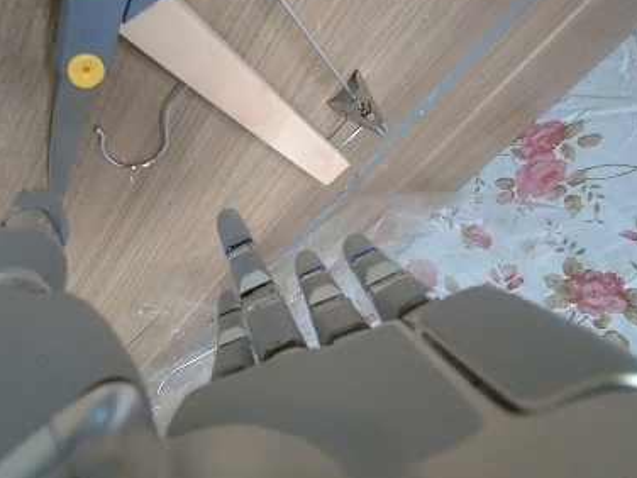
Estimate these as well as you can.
Give me the depth of the point at (531, 221). (in inches)
24.3
In terms of depth, which comes first from the camera: the point at (475, 282) or the point at (132, 144)?
point at (132, 144)
the depth at the point at (539, 150), in inches?
24.5
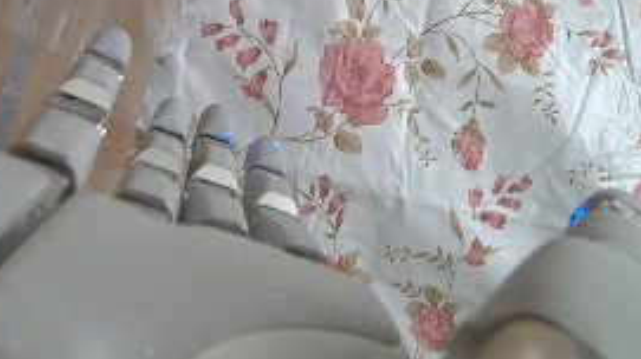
Give me the depth of the point at (441, 8). (in inches)
21.0
the depth at the point at (190, 46), in inches?
20.0
